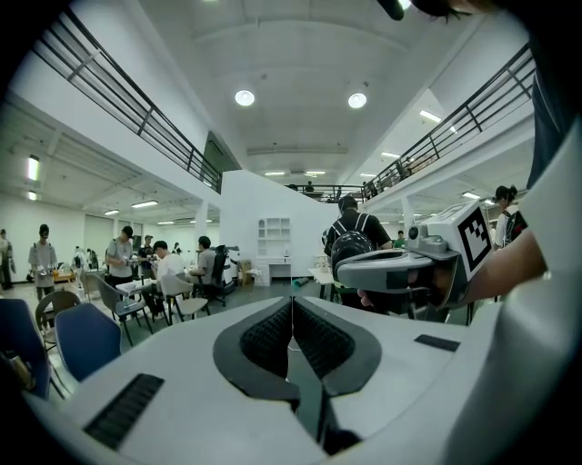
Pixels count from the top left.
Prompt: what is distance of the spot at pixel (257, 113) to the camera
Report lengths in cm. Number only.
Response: 441.7

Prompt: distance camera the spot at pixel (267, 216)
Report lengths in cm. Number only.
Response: 444.6

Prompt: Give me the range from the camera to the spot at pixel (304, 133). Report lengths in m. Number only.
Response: 5.749

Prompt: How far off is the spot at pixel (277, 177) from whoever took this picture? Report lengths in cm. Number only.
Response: 930.6

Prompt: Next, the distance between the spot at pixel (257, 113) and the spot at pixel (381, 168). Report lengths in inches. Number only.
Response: 312.8

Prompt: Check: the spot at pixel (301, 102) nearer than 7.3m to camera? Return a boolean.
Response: True

